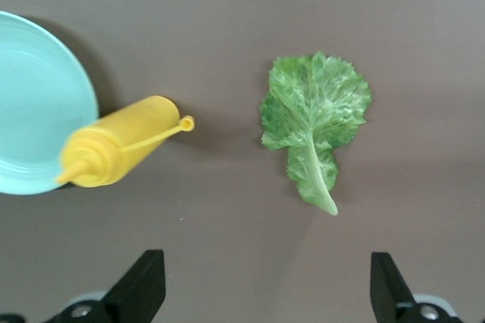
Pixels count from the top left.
To correct an aim that landed on the yellow squeeze bottle near (103, 150) when the green lettuce leaf was the target, which way in the image should it move, right or left?
=> right
Rebuilding this photo as paper cutout layers, should the green lettuce leaf be placed behind the yellow squeeze bottle near (103, 150)?
=> yes
Imagine walking toward the camera from a point far beyond both objects along its line of sight. Which would you reach first, the yellow squeeze bottle near (103, 150) or the green lettuce leaf?
=> the green lettuce leaf
Would cropping away the left half of this picture keep the green lettuce leaf in view?
=> yes
If this photo were printed as a transparency, would the mint green plate near (43, 92) appear on the right or left when viewed face-down?
=> right
